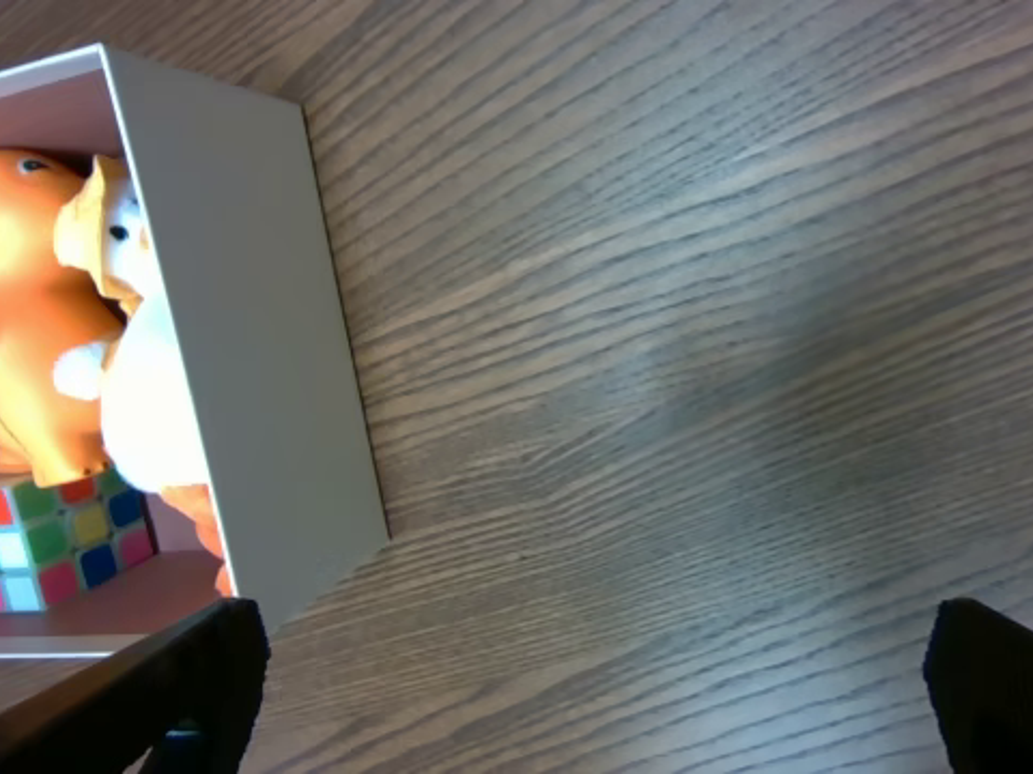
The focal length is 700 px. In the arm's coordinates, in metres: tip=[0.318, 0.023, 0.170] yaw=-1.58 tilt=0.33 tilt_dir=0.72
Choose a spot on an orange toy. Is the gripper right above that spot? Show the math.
Orange toy: pixel (24, 310)
Where the gripper would land: (693, 392)
Offset right in the picture ≈ -0.256 m
Offset up in the picture ≈ 0.029 m
Picture right, in the arm's axes = (cos(yaw), sin(yaw)) = (cos(-1.58), sin(-1.58)) = (-0.009, -1.000)
Picture up, in the arm's axes = (-sin(yaw), cos(yaw)) = (1.000, -0.009)
Move = offset right × picture right + offset up × picture up = -0.256 × (-0.009, -1.000) + 0.029 × (1.000, -0.009) = (0.031, 0.256) m
Target = tip + move = (0.318, 0.023) + (0.031, 0.256) = (0.349, 0.279) m
Length of the move = √(0.031² + 0.256²) = 0.258 m
Lined up (within 0.02 m)? 0.258 ≥ 0.02, so no
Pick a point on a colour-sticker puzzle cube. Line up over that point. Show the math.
Colour-sticker puzzle cube: pixel (29, 545)
Where the gripper would land: (693, 392)
Offset right in the picture ≈ -0.264 m
Offset up in the picture ≈ -0.067 m
Picture right, in the arm's axes = (cos(yaw), sin(yaw)) = (cos(-1.58), sin(-1.58)) = (-0.009, -1.000)
Picture up, in the arm's axes = (-sin(yaw), cos(yaw)) = (1.000, -0.009)
Move = offset right × picture right + offset up × picture up = -0.264 × (-0.009, -1.000) + (-0.067) × (1.000, -0.009) = (-0.065, 0.265) m
Target = tip + move = (0.318, 0.023) + (-0.065, 0.265) = (0.253, 0.288) m
Length of the move = √((-0.065)² + 0.265²) = 0.273 m
Lined up before the move (within 0.02 m)? 0.273 ≥ 0.02, so no
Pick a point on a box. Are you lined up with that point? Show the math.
Box: pixel (211, 142)
Where the gripper would land: (693, 392)
Offset right in the picture ≈ -0.158 m
Offset up in the picture ≈ 0.088 m
Picture right, in the arm's axes = (cos(yaw), sin(yaw)) = (cos(-1.58), sin(-1.58)) = (-0.009, -1.000)
Picture up, in the arm's axes = (-sin(yaw), cos(yaw)) = (1.000, -0.009)
Move = offset right × picture right + offset up × picture up = -0.158 × (-0.009, -1.000) + 0.088 × (1.000, -0.009) = (0.089, 0.157) m
Target = tip + move = (0.318, 0.023) + (0.089, 0.157) = (0.407, 0.180) m
Length of the move = √(0.089² + 0.157²) = 0.180 m
Lined up (within 0.02 m)? 0.180 ≥ 0.02, so no
